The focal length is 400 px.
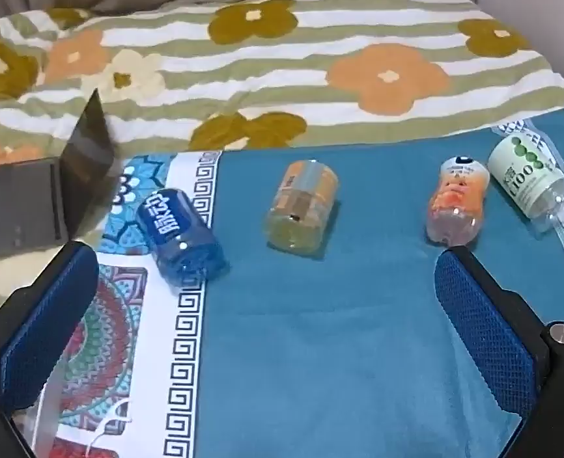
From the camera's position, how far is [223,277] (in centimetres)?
40.0

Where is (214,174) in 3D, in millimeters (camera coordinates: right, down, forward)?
(-82, -66, 483)

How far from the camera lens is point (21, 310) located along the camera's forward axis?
7.7 centimetres

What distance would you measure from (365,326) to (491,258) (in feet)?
0.501

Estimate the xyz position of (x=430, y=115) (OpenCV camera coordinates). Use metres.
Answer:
(0.316, -0.227, 0.781)

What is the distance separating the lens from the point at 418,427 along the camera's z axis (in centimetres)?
29.7

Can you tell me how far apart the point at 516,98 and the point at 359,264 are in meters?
0.643

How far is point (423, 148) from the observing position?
482 millimetres

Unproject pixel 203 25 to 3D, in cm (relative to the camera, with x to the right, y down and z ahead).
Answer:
(-23.1, -58.4, 104.4)

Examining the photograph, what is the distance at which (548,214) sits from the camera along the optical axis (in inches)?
14.57

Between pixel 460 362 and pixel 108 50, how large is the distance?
3.812ft

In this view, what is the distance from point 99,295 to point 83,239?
33.1 centimetres

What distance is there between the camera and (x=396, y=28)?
983mm

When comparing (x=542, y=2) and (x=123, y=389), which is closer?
(x=123, y=389)

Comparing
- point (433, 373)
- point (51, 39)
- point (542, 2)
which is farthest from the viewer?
point (51, 39)

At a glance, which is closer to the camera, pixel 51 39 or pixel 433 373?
pixel 433 373

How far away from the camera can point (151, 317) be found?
0.376 meters

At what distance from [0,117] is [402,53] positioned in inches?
42.26

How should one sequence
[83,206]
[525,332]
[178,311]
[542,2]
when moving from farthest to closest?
[542,2]
[83,206]
[178,311]
[525,332]

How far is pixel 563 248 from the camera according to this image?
372mm

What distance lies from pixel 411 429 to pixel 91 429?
0.894ft

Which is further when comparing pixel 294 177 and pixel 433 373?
pixel 294 177

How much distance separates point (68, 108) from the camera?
0.883m
